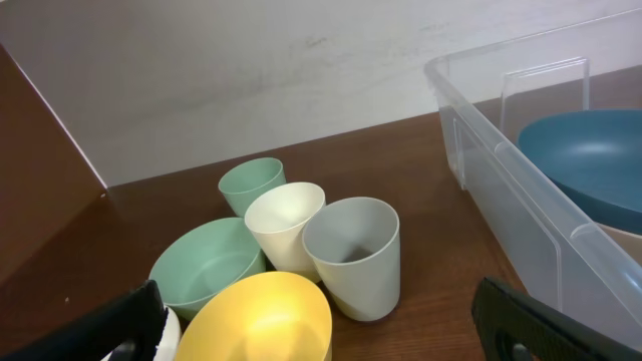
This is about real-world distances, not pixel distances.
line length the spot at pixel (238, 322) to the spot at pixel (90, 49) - 565 millimetres
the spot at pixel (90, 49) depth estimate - 568 millimetres
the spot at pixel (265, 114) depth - 613 millimetres
